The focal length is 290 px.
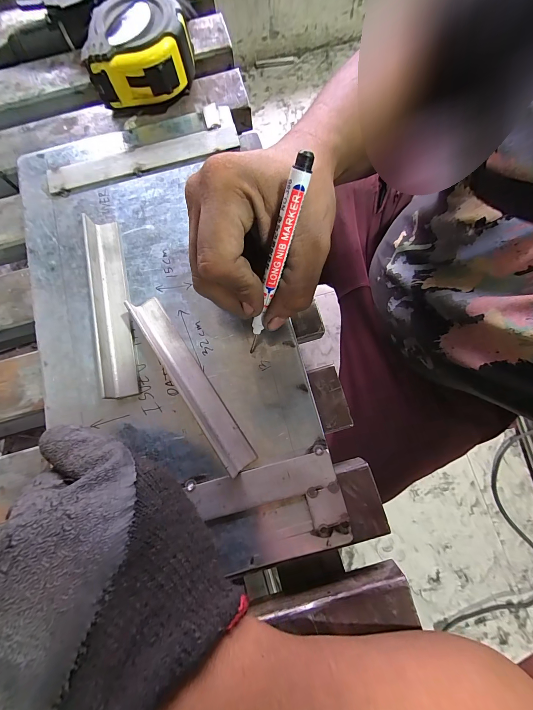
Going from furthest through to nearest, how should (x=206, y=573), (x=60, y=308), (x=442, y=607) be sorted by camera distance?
(x=442, y=607), (x=60, y=308), (x=206, y=573)

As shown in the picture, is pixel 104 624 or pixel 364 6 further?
pixel 364 6

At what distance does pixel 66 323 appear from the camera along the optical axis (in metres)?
0.23

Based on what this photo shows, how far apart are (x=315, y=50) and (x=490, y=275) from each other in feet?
5.30

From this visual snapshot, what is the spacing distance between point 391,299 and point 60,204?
1.376ft

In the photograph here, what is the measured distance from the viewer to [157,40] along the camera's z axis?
0.23 meters

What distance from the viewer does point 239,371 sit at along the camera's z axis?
0.730 ft

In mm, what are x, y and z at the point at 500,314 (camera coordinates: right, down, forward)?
(194, -34, 238)

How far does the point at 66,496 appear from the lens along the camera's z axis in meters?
0.14

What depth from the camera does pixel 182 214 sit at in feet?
0.82

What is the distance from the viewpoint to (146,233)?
9.73 inches

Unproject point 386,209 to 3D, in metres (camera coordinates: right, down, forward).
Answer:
(0.229, -0.279, 0.549)

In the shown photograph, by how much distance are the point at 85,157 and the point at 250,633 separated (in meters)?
0.37

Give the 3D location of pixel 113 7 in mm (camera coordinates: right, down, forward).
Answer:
(-130, -295, 243)

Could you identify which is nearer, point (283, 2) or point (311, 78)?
point (283, 2)

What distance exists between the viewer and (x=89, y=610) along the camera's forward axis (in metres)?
0.11

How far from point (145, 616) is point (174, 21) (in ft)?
1.32

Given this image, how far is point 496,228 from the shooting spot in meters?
0.24

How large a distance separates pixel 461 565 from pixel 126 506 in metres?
1.23

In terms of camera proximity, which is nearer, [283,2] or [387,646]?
[387,646]

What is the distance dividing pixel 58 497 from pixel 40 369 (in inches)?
5.25

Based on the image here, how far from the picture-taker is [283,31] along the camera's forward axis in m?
1.20

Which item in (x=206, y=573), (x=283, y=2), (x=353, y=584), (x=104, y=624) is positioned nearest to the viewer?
(x=104, y=624)
